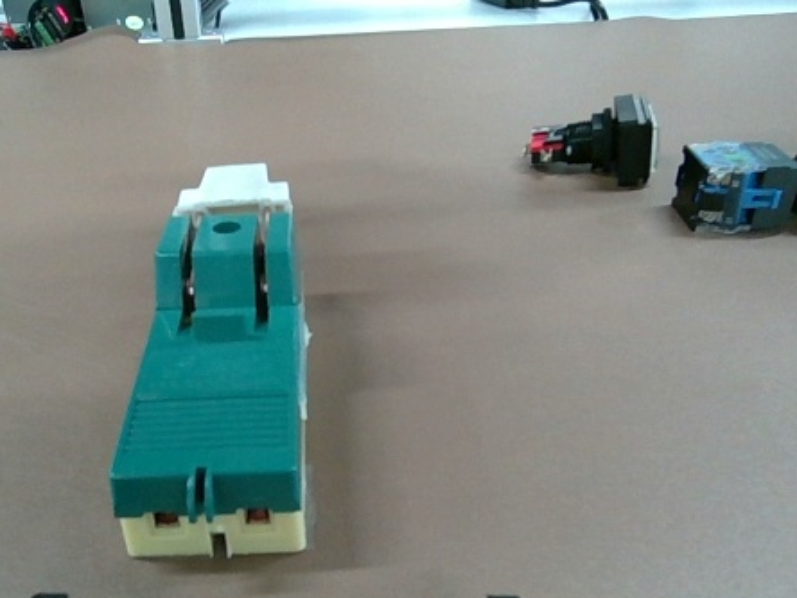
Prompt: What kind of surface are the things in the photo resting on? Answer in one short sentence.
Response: They are resting on a plain, flat brown surface.

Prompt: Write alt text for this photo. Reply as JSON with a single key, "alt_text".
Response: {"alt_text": "A green and cream electrical switch with a white end lies on a plain brown surface, with two smaller black components to its upper right."}

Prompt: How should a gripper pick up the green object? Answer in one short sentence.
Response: Grip it firmly across the long sides of its body, keeping clear of the open slots near the white end.

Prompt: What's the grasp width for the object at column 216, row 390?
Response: roughly 44 millimetres

